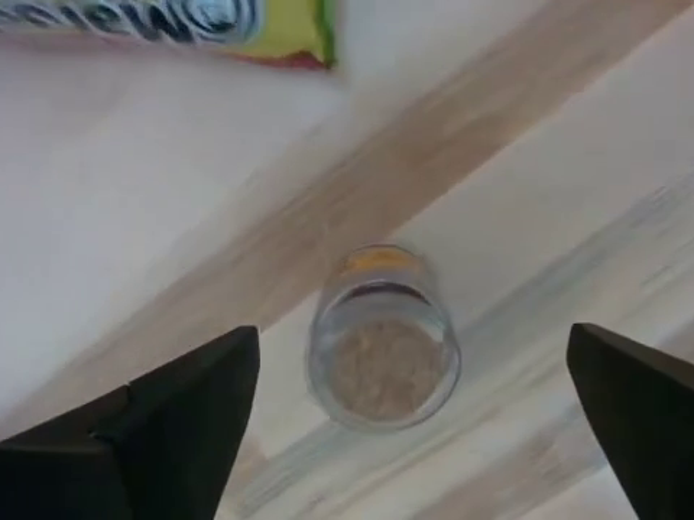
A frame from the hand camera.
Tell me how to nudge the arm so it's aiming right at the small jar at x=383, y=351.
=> left: 0.009m; down: 0.004m
